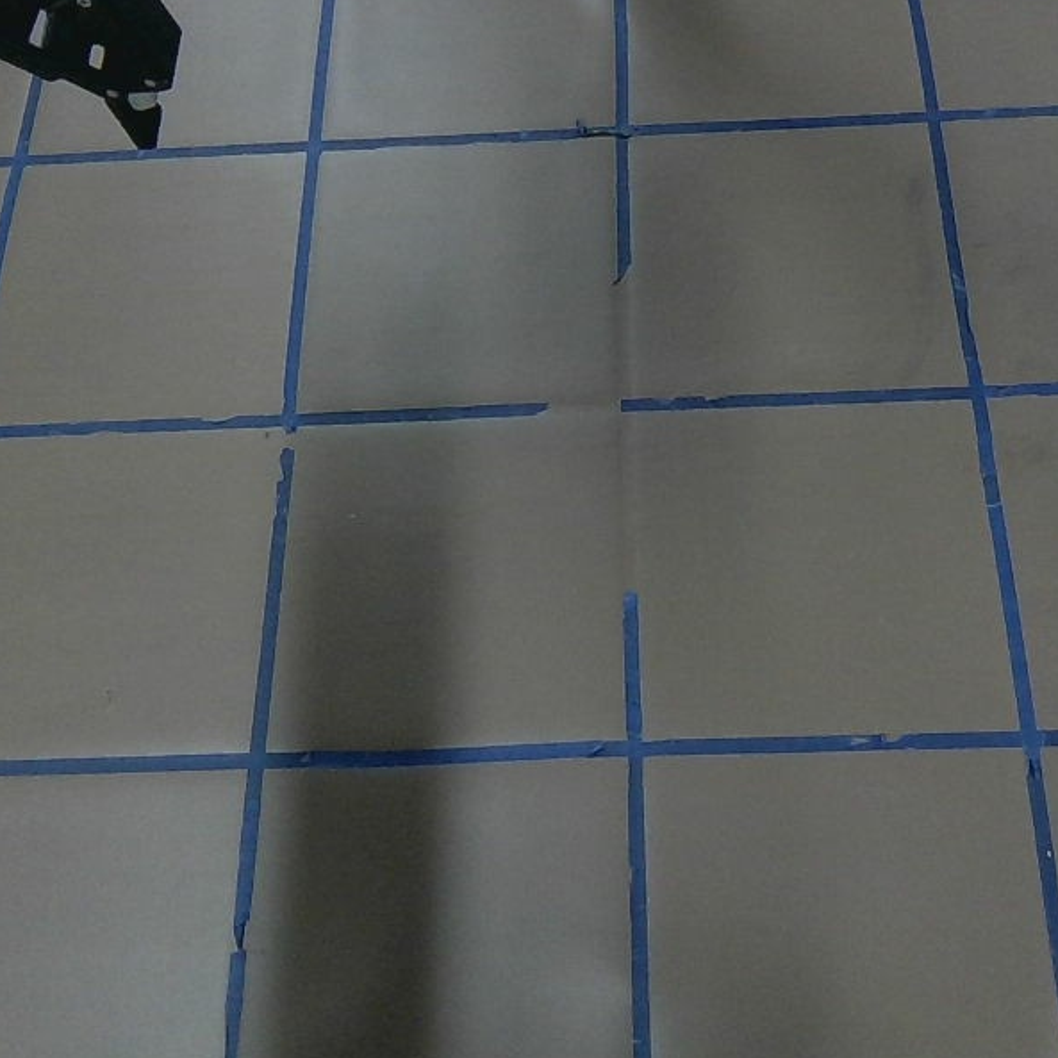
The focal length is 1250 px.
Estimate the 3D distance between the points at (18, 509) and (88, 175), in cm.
28.4
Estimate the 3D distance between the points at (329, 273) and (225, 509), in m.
0.20
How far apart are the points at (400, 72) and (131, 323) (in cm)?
29.8
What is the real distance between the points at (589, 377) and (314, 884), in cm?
38.2
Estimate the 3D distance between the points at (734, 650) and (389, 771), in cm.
23.2
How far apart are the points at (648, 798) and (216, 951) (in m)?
0.27
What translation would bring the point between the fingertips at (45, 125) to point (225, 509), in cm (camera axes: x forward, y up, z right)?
33.2, -18.7, -2.2
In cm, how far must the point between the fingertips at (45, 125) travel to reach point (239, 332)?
39.7
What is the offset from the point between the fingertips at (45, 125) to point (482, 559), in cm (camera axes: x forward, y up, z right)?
30.4, -21.9, 15.9
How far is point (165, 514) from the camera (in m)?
0.87
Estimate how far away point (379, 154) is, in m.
0.99
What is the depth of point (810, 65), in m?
1.00
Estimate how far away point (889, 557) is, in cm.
82.8
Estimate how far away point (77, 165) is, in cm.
99.6
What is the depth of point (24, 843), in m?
0.78
